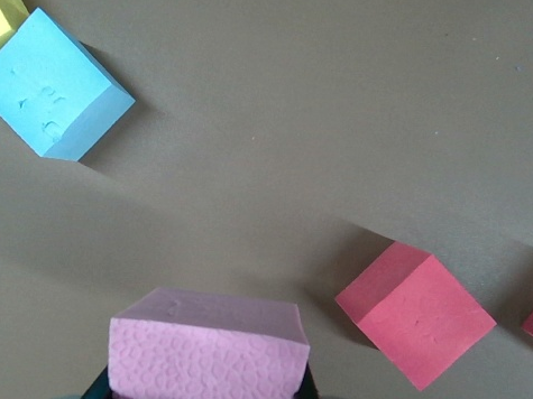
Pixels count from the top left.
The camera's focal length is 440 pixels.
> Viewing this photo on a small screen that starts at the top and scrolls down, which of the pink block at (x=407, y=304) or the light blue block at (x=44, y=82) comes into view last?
the pink block
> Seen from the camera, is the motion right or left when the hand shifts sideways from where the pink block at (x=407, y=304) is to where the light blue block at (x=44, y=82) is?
left
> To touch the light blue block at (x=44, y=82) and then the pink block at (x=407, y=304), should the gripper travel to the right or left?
right
